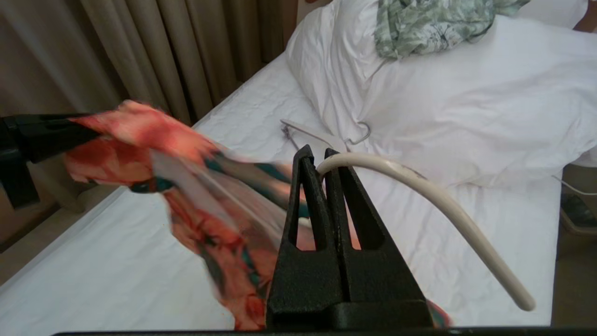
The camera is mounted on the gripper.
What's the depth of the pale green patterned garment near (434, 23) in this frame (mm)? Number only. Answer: 802
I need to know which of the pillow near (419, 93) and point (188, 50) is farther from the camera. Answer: point (188, 50)
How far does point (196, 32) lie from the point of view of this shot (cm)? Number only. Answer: 153.9
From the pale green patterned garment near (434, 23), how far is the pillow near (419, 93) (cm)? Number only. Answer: 18.4
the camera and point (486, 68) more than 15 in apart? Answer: yes
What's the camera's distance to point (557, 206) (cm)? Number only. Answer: 93.8
